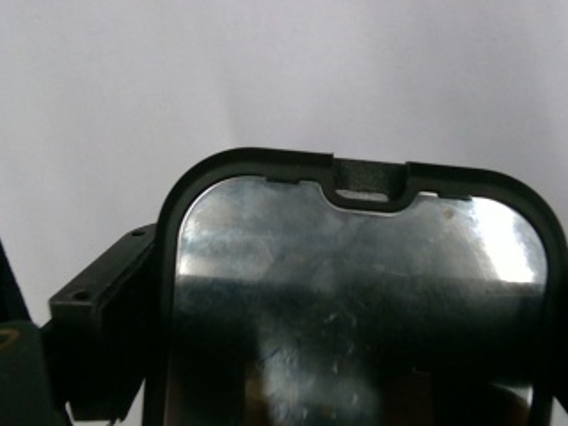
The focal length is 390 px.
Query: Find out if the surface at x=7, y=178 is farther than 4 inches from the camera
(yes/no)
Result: yes
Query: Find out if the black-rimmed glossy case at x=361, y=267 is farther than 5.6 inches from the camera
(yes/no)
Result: no
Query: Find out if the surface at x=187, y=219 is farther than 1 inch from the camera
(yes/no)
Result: yes
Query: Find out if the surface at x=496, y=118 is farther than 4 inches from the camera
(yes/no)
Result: yes
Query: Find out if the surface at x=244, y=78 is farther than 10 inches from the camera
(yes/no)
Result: no
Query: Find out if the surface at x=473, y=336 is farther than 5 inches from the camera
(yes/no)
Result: no
